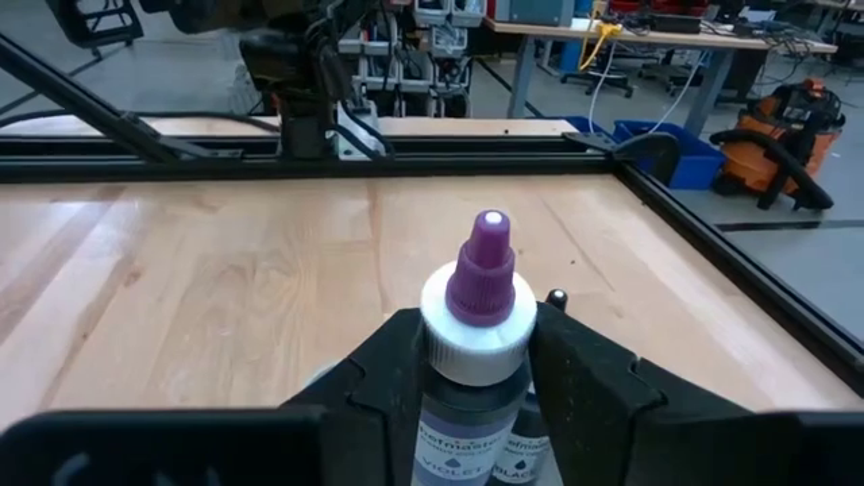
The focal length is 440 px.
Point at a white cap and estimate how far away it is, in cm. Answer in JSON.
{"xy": [475, 353], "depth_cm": 8.9}
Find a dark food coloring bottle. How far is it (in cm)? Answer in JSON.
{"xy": [520, 463], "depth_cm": 19.4}
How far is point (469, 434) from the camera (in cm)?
10.3
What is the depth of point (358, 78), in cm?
190.9
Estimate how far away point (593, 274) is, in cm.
36.7
